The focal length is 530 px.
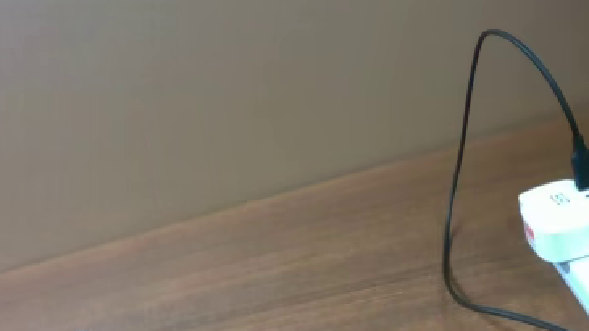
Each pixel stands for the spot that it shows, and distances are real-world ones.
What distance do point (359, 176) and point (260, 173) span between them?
12.3cm

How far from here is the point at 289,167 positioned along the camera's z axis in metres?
0.644

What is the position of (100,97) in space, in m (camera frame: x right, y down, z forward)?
(-0.222, -0.078, 0.634)

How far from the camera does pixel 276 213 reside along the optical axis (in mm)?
604

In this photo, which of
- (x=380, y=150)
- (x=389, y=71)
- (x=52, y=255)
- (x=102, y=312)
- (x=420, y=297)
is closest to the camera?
(x=420, y=297)

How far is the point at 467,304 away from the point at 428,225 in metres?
0.117

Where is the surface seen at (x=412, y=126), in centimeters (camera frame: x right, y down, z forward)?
(13.9, -4.5, 60.5)

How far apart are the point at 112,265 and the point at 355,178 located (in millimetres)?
309

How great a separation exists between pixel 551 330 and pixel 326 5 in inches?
15.41

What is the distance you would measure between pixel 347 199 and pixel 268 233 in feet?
0.306

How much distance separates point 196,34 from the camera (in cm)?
59.0

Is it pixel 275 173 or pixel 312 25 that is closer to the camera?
pixel 312 25

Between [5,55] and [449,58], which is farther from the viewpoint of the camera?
[5,55]

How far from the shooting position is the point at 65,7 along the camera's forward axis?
1.950 ft

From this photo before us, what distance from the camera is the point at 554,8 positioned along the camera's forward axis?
1.755 ft

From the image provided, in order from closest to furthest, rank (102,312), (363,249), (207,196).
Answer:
(363,249)
(102,312)
(207,196)

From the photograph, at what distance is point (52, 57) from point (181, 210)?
23.1 cm

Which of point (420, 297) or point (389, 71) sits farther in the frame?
point (389, 71)

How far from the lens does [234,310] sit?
0.462m

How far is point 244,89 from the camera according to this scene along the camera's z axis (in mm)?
610

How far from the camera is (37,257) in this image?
74.2cm

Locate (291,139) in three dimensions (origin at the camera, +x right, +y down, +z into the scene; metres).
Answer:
(-0.002, -0.030, 0.629)

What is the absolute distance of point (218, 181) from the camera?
2.173ft
